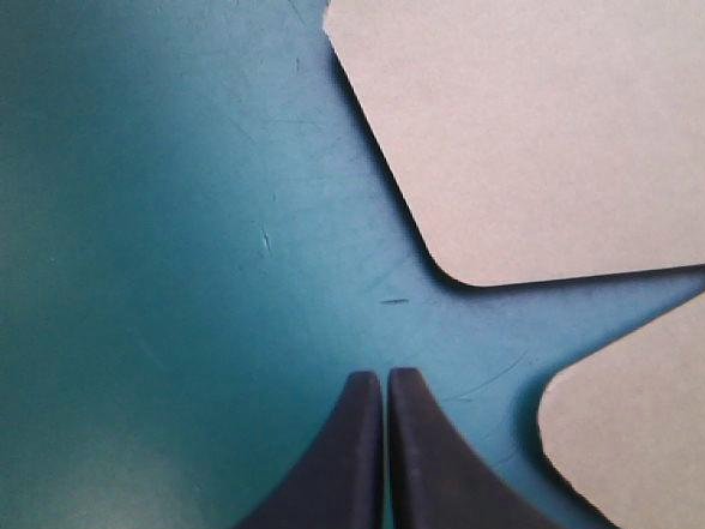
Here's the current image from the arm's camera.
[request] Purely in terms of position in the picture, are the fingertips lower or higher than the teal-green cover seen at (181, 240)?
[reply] In the picture, the fingertips appear lower than the teal-green cover seen at (181, 240).
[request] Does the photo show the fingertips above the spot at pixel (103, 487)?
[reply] Yes.
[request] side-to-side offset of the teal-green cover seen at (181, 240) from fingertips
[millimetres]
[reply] Roughly 72 millimetres left.
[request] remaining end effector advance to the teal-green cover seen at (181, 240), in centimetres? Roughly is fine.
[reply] About 10 centimetres, forward only.
